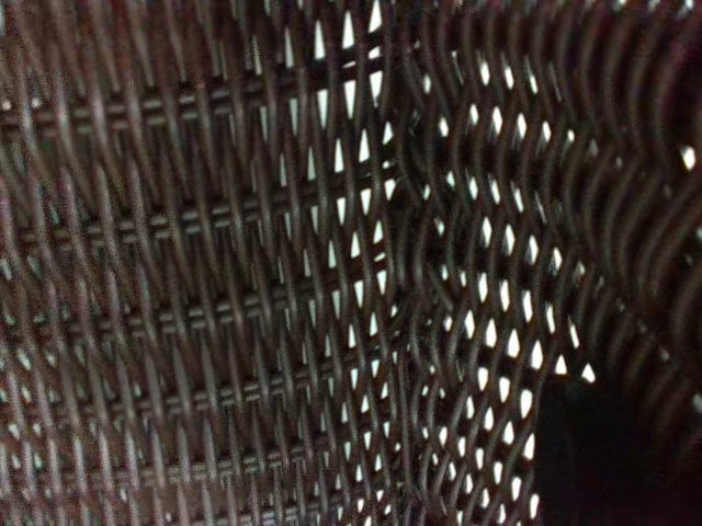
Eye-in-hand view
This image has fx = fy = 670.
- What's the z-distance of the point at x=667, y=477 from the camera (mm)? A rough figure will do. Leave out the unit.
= 96
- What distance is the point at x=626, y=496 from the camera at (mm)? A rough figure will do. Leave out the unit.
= 87
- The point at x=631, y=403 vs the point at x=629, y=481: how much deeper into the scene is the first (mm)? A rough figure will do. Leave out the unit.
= 21
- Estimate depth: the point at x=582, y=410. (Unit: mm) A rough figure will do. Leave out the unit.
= 110
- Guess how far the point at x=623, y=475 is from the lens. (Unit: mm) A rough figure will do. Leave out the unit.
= 92
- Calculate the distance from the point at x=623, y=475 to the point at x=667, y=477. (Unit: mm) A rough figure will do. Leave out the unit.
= 9
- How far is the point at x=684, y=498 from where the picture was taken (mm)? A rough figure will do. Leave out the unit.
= 91
